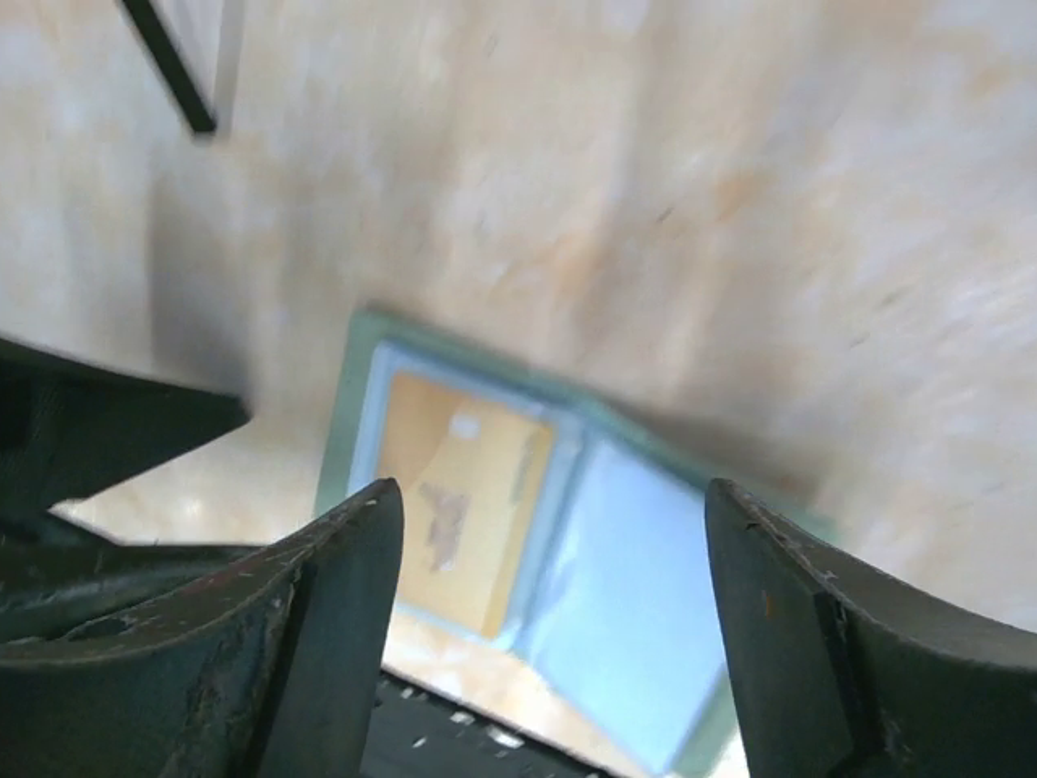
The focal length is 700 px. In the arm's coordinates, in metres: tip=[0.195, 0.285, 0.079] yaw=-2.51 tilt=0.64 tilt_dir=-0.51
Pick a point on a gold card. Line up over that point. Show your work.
Gold card: at (464, 449)
Spot straight below the gripper: (621, 402)
Error right in the picture ≈ -0.047 m
Error up in the picture ≈ -0.017 m
Picture right, in the arm's axes = (cos(yaw), sin(yaw)) = (cos(-2.51), sin(-2.51)) = (-0.807, -0.590)
Picture up, in the arm's axes = (-sin(yaw), cos(yaw)) = (0.590, -0.807)
Move = error right × picture right + error up × picture up = -0.047 × (-0.807, -0.590) + (-0.017) × (0.590, -0.807) = (0.028, 0.041) m
New position = tip + move = (0.195, 0.285) + (0.028, 0.041) = (0.223, 0.326) m
Length of the move = √(0.028² + 0.041²) = 0.050 m
Lined up before moving (within 0.02 m)? 0.050 ≥ 0.02, so no
